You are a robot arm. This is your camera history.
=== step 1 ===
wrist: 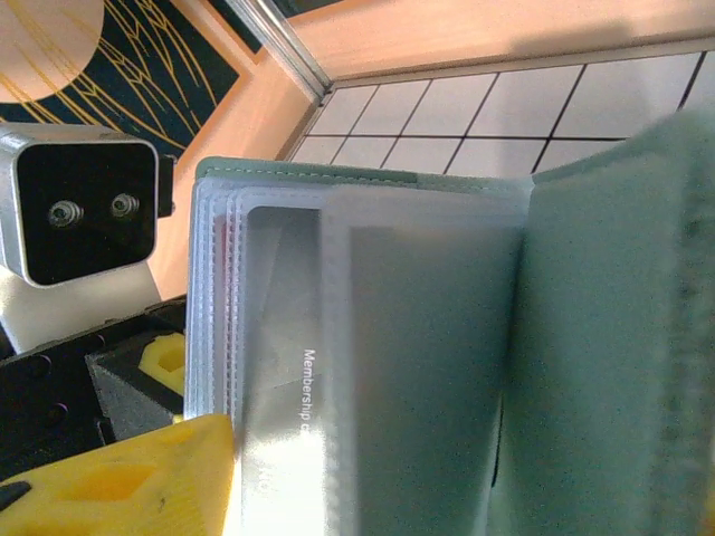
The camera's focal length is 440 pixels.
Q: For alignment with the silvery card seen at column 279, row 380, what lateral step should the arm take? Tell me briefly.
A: Probably 1.7 centimeters to the left.
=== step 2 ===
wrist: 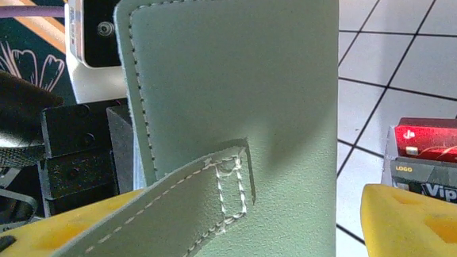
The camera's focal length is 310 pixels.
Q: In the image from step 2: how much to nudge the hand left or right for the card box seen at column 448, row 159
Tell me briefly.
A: Estimate: 18.1 centimeters to the right.
